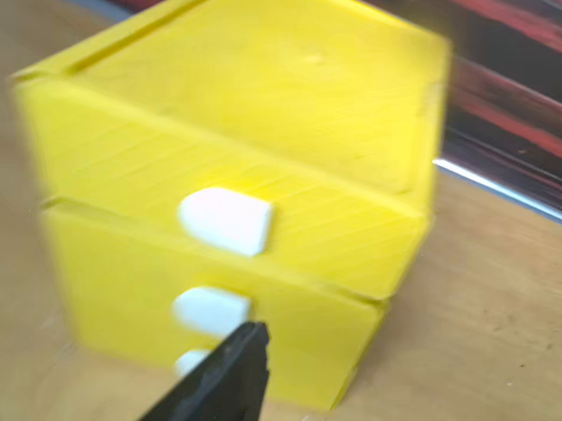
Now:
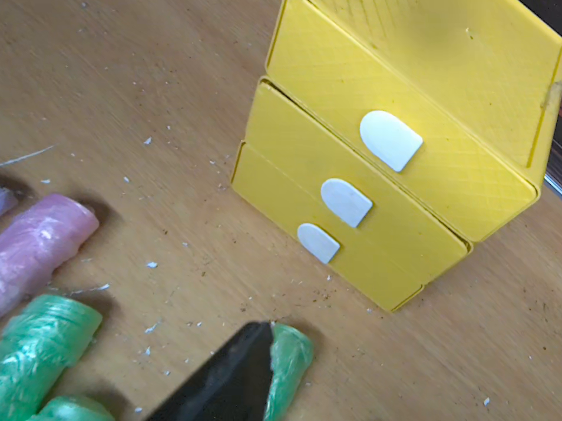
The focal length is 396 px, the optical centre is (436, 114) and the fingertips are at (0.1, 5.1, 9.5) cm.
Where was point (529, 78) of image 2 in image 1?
[401, 87]
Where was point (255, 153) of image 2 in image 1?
[84, 296]
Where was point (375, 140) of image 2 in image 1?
[211, 227]
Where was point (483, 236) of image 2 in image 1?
[391, 289]
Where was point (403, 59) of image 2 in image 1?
[217, 116]
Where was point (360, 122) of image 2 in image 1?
[181, 212]
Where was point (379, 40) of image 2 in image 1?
[177, 102]
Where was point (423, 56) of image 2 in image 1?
[249, 105]
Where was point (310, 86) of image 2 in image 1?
[106, 190]
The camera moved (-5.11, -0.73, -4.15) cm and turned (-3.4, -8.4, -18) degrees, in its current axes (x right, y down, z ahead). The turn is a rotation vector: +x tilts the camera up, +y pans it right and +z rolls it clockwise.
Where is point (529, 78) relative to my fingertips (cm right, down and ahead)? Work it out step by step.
In image 1: (401, 87)
Lens distortion: small
With the camera's turn undone = (401, 87) rotated by (3.4, 8.4, 18) degrees = (472, 63)
Shift in x = 472 - 529 = -57 px
Pixels from centre = 472 - 436 = 36 px
Depth = (focal length * move right - pixels from centre * move ahead) / shift = (396 * (-5.11) - 36 * (-4.15)) / (-57) = (-2023.56 - (-149.4)) / (-57) = -1874.16 / (-57) = 32.9 cm
Right of the camera ~ 7.7 cm
Down from the camera ~ -2.8 cm
Offset = (right, down, depth) - fingertips = (7.7, -2.8, 32.9) - (0.1, 5.1, 9.5) = (7.6, -7.9, 23.4) cm
Between the fingers? no
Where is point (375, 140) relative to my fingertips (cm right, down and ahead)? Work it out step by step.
In image 1: (211, 227)
Lens distortion: small
With the camera's turn undone = (211, 227) rotated by (3.4, 8.4, 18) degrees = (265, 135)
Shift in x = 265 - 375 = -110 px
Pixels from centre = 265 - 436 = -171 px
Depth = (focal length * move right - pixels from centre * move ahead) / shift = (396 * (-5.11) - (-171) * (-4.15)) / (-110) = (-2023.56 - 709.65) / (-110) = -2733.21 / (-110) = 24.8 cm
Right of the camera = (x - centre x) * depth / focal length = (375 - 436) * 24.8 / 396 = -3.8 cm
Down from the camera = (y - centre y) * depth / focal length = (140 - 114) * 24.8 / 396 = 1.6 cm
Offset = (right, down, depth) - fingertips = (-3.8, 1.6, 24.8) - (0.1, 5.1, 9.5) = (-3.9, -3.5, 15.3) cm
Between the fingers? no
